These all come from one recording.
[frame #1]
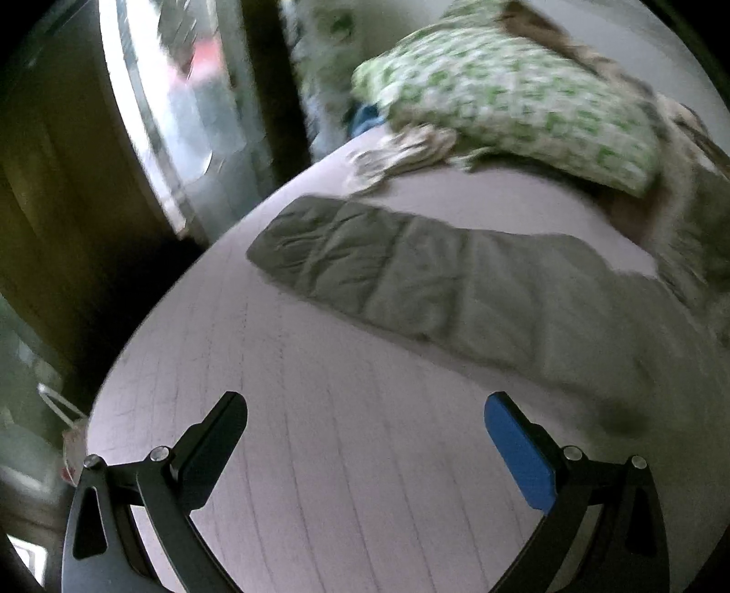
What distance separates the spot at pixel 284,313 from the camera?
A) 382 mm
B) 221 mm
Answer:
B
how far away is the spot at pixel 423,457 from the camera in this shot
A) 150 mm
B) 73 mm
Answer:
A
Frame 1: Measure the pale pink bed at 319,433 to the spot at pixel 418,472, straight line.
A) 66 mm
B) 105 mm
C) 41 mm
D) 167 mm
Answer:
A
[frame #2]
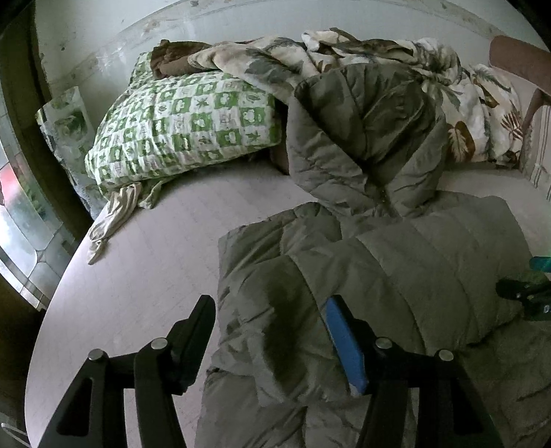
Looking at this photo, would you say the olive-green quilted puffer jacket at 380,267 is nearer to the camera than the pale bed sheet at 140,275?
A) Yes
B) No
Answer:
A
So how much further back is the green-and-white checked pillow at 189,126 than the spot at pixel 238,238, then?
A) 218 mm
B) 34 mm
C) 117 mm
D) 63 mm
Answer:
C
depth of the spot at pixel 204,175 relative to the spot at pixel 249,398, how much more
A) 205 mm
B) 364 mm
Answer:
B
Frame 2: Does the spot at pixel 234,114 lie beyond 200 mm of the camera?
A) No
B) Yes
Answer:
B
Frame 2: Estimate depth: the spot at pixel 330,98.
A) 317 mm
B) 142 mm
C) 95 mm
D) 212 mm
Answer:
A
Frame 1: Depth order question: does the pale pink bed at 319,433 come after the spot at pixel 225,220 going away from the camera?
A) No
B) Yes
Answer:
A
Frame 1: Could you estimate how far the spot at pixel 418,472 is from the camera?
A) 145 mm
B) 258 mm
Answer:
A
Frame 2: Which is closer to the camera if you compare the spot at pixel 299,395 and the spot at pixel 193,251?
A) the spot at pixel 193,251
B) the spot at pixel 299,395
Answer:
B
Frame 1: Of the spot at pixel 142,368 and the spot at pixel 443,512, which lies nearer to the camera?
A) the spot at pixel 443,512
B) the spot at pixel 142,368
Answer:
A
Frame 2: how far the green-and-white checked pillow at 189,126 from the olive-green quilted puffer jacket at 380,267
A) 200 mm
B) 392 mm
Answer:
B
